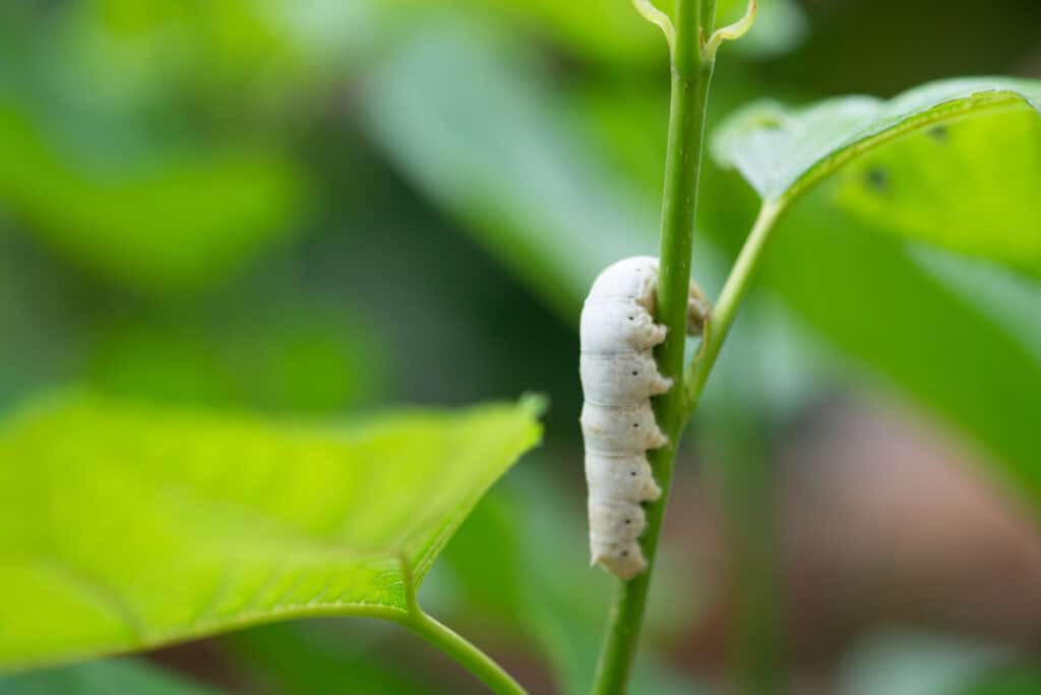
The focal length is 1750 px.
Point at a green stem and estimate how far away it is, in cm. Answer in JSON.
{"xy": [729, 303], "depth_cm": 28.0}
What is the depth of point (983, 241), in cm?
31.6
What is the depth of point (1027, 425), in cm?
39.8
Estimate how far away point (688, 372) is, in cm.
28.0
